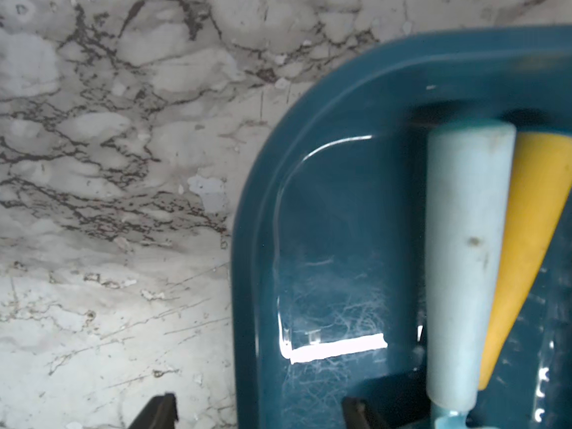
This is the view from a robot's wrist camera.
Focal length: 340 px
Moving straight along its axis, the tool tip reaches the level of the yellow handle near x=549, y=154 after 5.6cm.
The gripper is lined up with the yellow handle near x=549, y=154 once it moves 10.5cm to the right and 5.5cm up.
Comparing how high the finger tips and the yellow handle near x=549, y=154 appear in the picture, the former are lower.
